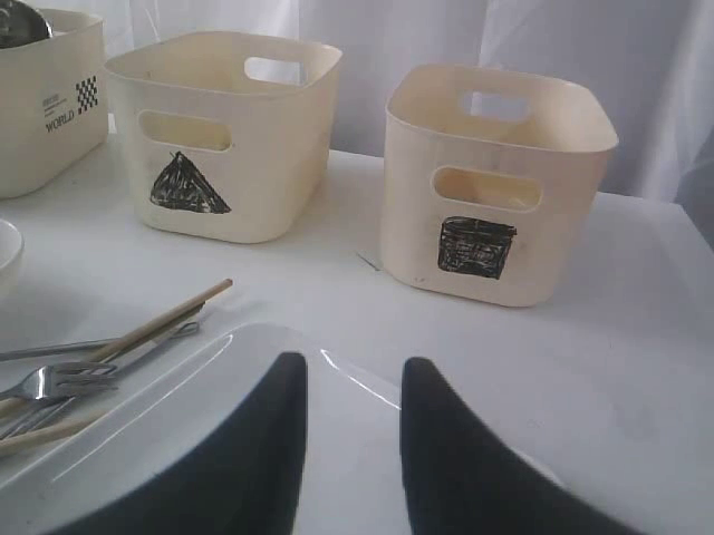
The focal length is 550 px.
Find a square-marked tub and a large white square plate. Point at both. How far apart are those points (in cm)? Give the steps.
Square-marked tub: at (491, 146), depth ~ 34.9 cm
Large white square plate: at (191, 390), depth ~ 33.4 cm
Gap across the image ~ 23.9 cm
Depth gap = 34.9 - 33.4 = 1.5 cm
Total distance = sqrt(gap across the image**2 + depth gap**2) = sqrt(23.9**2 + 1.5**2) = 23.9 cm
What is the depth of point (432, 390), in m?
0.100
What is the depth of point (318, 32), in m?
0.658
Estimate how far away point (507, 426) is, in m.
0.328
